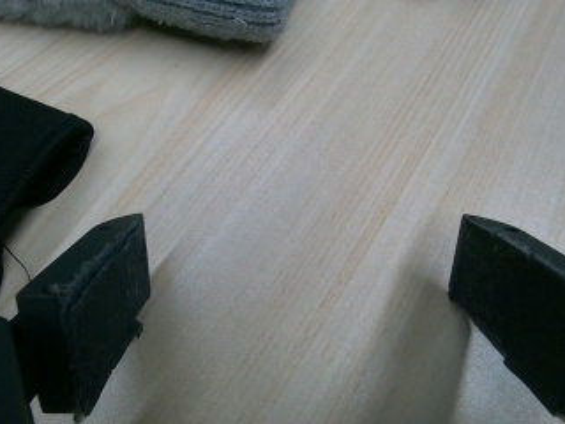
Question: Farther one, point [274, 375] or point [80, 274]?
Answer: point [274, 375]

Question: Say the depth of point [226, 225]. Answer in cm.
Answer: 11.4

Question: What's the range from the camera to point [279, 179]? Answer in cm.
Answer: 12.1

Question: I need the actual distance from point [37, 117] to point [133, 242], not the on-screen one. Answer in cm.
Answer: 6.3

